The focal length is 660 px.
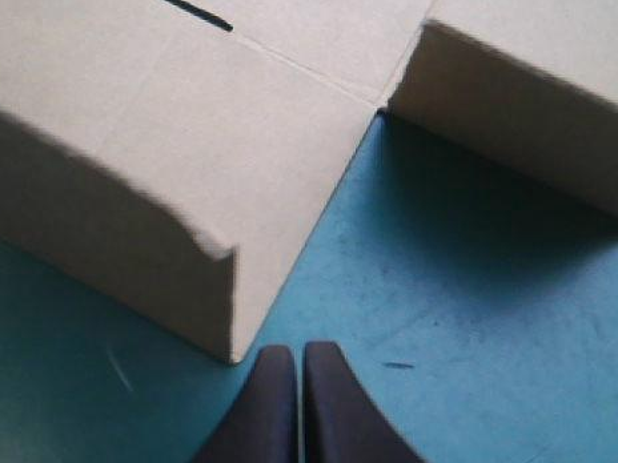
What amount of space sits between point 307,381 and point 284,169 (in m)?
0.133

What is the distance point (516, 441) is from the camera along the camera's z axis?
8.17 inches

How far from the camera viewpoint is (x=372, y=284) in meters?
0.217

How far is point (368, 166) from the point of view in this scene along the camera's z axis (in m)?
0.230

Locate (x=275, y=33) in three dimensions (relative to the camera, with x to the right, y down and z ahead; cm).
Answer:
(-1.3, -7.3, 24.2)

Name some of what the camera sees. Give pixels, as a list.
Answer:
- half-raised wall [112,213]

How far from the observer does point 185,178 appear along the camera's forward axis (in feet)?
0.727

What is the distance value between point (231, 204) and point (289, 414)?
135mm

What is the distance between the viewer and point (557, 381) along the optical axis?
214 mm

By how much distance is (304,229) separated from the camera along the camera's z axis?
0.724ft

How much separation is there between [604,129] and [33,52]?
0.189 meters

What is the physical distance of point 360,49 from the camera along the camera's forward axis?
24.4 centimetres

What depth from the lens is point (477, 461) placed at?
0.671 ft

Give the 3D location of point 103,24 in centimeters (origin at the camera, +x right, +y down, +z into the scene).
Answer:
(-7.4, -7.5, 23.6)

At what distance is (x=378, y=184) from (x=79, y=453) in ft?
0.417
